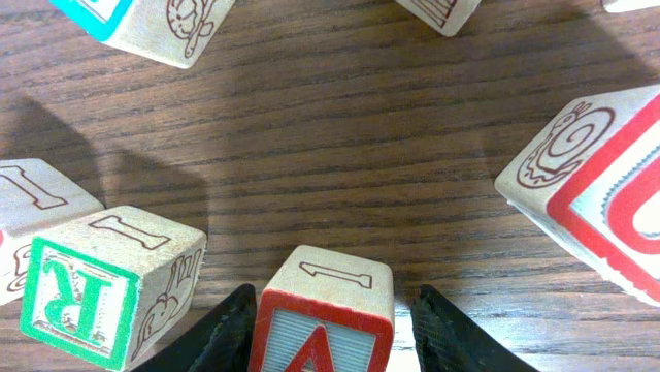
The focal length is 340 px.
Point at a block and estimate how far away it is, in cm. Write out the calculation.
Location: (324, 330)
Edge pixels: (259, 308), (393, 308)
Size in the image = 393 - 259 = 134 px
Actual size ≈ 2.9 cm
Depth = focal length * actual size / size in the image = 340 * 2.9 / 134 = 7.4 cm
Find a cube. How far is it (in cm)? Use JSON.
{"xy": [581, 180], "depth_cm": 6.0}
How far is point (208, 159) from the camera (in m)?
0.100
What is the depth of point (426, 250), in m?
0.095
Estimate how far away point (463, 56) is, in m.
0.086
